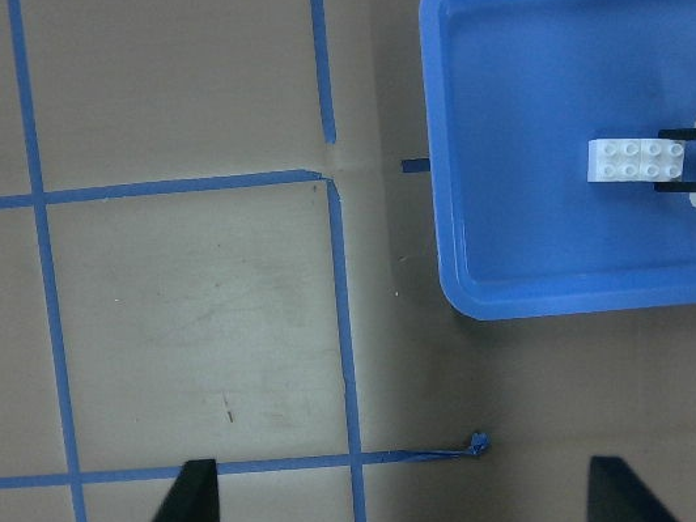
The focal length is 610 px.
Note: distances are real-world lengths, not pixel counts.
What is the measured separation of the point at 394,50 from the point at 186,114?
0.173 metres

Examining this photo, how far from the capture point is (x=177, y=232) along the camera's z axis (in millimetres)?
499

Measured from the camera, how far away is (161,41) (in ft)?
1.576

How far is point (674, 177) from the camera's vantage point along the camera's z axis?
451 mm

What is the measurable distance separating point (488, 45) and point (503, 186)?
0.111 meters

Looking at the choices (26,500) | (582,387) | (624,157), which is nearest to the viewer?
(624,157)

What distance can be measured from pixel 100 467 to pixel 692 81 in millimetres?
579

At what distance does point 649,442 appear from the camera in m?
0.502

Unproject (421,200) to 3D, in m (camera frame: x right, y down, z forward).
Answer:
(0.059, -0.049, 0.486)

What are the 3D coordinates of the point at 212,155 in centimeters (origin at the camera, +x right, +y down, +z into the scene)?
(-10.9, -8.6, 49.0)

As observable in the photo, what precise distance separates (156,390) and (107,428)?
2.14 inches

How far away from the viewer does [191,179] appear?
0.493 metres

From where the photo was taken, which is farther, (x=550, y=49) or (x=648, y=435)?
(x=648, y=435)

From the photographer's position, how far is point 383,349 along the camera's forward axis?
0.503 m

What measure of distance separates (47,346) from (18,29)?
259 millimetres

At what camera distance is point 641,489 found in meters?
0.126

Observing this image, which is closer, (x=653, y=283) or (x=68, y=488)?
(x=653, y=283)

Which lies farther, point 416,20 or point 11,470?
point 11,470

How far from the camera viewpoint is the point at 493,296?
475mm

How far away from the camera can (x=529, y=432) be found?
0.506 metres

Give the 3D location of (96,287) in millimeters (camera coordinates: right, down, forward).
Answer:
(-209, 22, 507)

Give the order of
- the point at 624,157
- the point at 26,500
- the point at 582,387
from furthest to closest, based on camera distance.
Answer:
the point at 26,500 > the point at 582,387 > the point at 624,157

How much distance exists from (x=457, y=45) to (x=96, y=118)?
29.4cm
